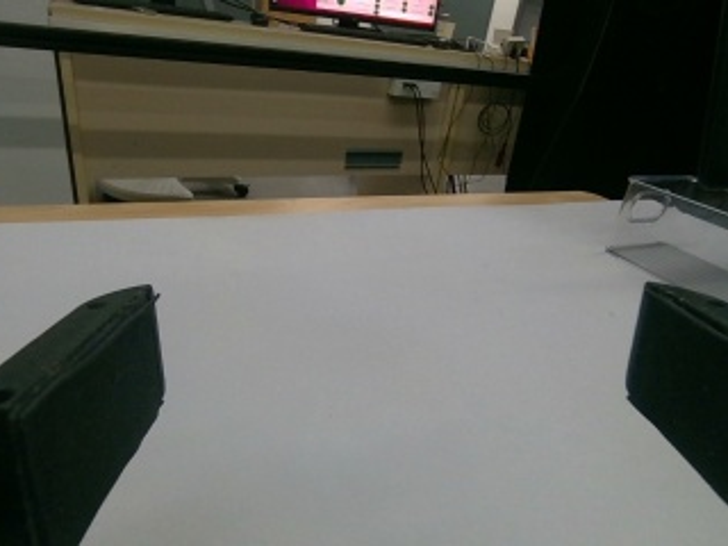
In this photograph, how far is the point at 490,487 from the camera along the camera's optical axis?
21.4 centimetres

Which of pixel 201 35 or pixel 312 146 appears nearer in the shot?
pixel 201 35

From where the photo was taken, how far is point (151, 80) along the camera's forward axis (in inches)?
50.49

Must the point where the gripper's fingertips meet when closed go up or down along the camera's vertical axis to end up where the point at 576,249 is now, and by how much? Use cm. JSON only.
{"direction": "up", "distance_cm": 3.1}

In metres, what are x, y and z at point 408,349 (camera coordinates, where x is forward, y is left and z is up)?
(0.300, -0.026, -0.046)

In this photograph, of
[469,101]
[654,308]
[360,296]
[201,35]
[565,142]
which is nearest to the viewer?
[654,308]

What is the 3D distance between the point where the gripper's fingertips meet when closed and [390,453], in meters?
0.132

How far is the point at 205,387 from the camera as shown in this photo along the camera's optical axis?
243mm

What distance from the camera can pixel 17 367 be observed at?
6.2 cm

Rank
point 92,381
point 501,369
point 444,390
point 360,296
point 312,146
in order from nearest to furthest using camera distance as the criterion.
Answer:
point 92,381 → point 444,390 → point 501,369 → point 360,296 → point 312,146

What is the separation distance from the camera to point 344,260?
0.398 meters

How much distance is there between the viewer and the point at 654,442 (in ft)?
0.836

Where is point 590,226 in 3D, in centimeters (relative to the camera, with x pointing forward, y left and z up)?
(56.4, -25.3, 5.2)

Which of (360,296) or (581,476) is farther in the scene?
(360,296)

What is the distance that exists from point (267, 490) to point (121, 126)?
4.464ft

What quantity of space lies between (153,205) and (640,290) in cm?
46.3

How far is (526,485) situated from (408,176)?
1620mm

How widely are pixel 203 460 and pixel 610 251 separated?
0.432 meters

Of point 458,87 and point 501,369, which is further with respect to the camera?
point 458,87

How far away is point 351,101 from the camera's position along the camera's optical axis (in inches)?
61.19

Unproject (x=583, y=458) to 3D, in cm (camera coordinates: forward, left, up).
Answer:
(23.8, -10.4, -8.8)

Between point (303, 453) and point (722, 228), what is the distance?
0.378 metres

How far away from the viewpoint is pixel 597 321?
0.362m

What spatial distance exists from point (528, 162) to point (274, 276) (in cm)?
138.0

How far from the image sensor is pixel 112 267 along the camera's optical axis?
0.336m

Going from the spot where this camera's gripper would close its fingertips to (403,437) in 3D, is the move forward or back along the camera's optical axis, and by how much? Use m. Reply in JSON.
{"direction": "forward", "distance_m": 0.119}

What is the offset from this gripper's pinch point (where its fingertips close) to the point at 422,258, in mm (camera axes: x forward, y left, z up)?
(308, -44, 20)
